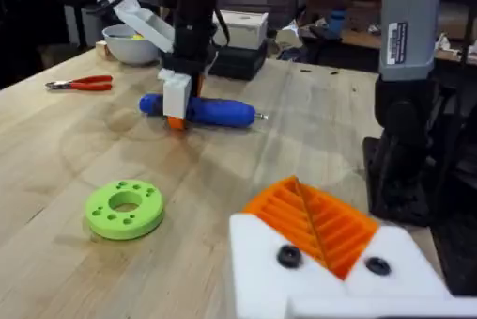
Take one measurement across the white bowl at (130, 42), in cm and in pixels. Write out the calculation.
True size ≈ 14.1 cm
Opposite edges: (103, 29), (149, 62)
Size in pixels = √((149 − 103)² + (62 − 29)²) = 57 px
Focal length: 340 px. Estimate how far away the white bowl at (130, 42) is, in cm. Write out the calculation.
Distance = focal length × true size ÷ size in pixels = 340 × 14.1 ÷ 57 = 84.1 cm
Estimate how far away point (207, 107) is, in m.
0.582
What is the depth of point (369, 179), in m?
0.481
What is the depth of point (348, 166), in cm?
52.2
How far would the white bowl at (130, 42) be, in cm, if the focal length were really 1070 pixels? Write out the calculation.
Distance = focal length × true size ÷ size in pixels = 1070 × 14.1 ÷ 57 = 264.7 cm
